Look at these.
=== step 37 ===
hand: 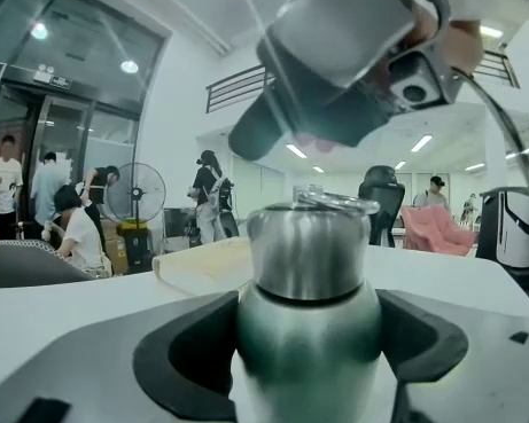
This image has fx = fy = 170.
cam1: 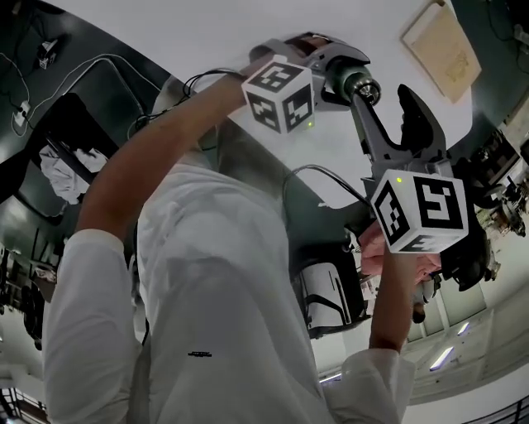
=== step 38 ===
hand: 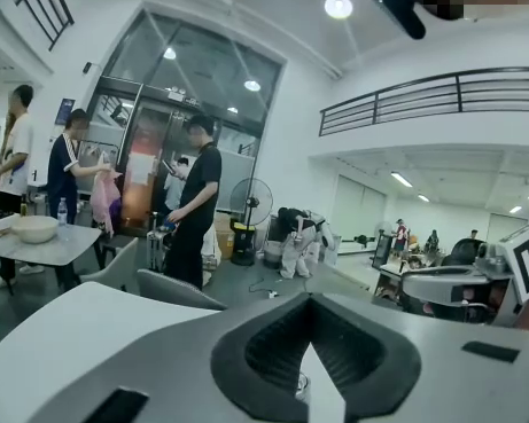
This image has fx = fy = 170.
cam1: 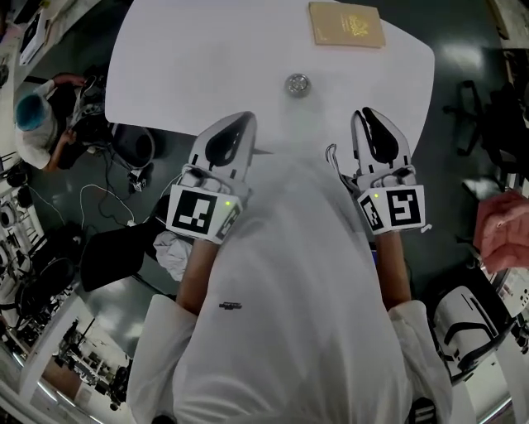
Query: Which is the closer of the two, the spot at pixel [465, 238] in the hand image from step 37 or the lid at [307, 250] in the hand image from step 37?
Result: the lid at [307, 250] in the hand image from step 37
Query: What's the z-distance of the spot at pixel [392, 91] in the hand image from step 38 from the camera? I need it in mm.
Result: 2362 millimetres
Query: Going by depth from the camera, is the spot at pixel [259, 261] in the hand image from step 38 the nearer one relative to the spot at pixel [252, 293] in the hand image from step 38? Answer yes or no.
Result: no
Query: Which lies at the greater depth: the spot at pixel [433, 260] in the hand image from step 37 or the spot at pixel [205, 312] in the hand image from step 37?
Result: the spot at pixel [433, 260] in the hand image from step 37
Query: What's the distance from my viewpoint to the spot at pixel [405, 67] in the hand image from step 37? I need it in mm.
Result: 59 millimetres
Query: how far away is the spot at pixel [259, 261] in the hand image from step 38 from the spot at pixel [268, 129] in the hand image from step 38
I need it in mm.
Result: 2884 millimetres
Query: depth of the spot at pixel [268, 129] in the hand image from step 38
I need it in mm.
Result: 3713 millimetres
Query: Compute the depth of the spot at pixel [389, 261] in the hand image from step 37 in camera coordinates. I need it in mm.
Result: 304 millimetres
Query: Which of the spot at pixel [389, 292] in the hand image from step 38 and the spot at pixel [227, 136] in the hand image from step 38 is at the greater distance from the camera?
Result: the spot at pixel [227, 136] in the hand image from step 38
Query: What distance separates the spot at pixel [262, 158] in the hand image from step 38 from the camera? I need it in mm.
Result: 3743 millimetres
